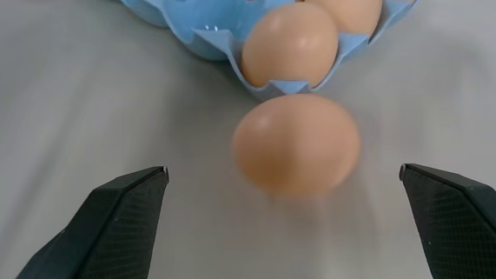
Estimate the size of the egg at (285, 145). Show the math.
Physical span ≈ 5.5 cm
Edges: (232, 145), (360, 145)
Span in the image = 360 − 232 = 128 px
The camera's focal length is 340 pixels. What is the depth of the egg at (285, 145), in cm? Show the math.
Distance from the camera = focal length × physical span ÷ span in the image = 340 × 5.5 ÷ 128 = 14.6 cm
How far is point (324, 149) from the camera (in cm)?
13.6
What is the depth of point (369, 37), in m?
0.191
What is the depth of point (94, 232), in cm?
6.3
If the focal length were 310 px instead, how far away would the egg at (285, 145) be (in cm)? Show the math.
Distance from the camera = focal length × physical span ÷ span in the image = 310 × 5.5 ÷ 128 = 13.3 cm
